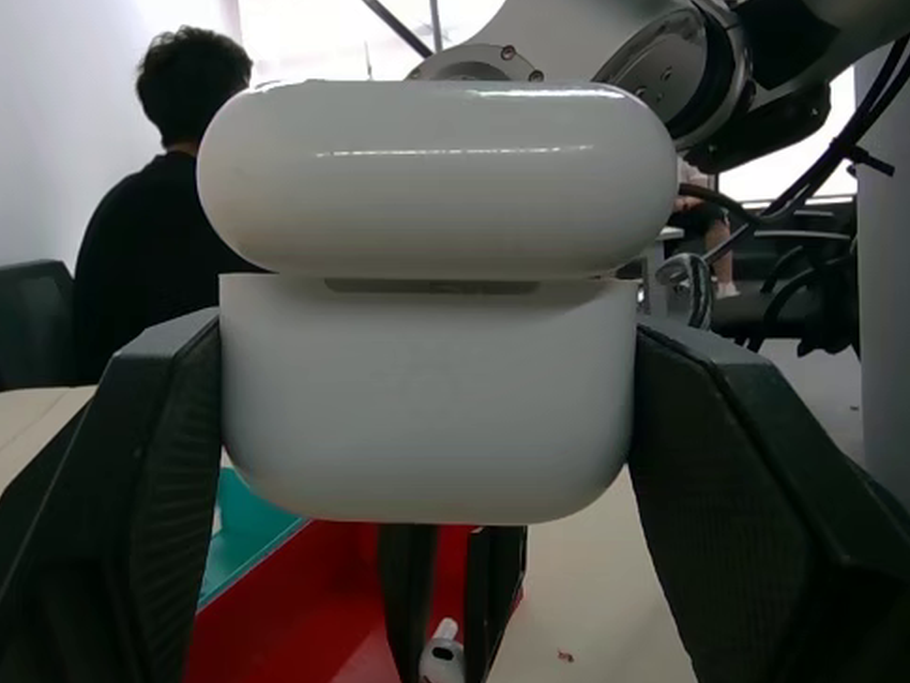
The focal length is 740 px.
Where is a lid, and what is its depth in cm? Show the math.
Location: (436, 179)
Opposite edges: (197, 181), (674, 181)
Span in the image = 674 - 197 = 477 px
Real span ≈ 5.3 cm
Depth = focal length * real span / span in the image = 740 * 5.3 / 477 = 8.2 cm
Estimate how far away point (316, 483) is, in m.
0.09
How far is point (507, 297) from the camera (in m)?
0.09
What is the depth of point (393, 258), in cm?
8.1
